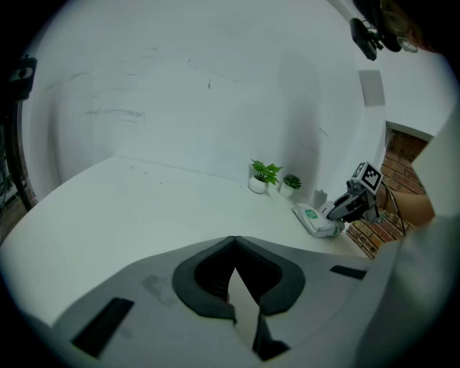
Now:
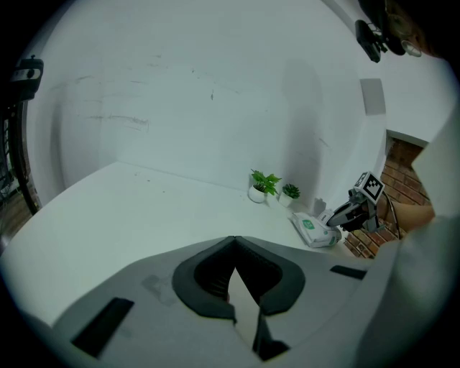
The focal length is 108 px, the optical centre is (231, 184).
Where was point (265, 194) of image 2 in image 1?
[266, 184]
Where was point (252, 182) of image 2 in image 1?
[253, 173]
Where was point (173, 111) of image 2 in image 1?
[169, 102]
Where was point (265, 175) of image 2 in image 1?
[265, 165]
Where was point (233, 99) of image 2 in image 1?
[230, 88]
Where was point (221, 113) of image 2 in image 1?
[218, 102]
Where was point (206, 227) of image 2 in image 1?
[206, 218]
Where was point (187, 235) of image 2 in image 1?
[187, 226]
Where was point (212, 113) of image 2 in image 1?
[209, 102]
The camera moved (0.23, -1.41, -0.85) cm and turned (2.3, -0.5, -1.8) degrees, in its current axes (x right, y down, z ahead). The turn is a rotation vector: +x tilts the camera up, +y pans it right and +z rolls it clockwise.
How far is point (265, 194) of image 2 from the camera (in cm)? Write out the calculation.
In image 1: (266, 184)
Lens distortion: small
With the camera's turn undone = (266, 184) rotated by (-2.3, 0.5, 1.8) degrees = (267, 189)
Shift in y = 189 - 194 = -5 px, too small to triangulate
Depth by eye ≈ 32.3 cm
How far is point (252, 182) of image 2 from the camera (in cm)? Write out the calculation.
In image 1: (253, 173)
Lens distortion: small
With the camera's turn undone = (253, 173) rotated by (-2.3, 0.5, 1.8) degrees = (254, 178)
Shift in y = 178 - 182 = -4 px, too small to triangulate
Depth by eye ≈ 37.9 cm
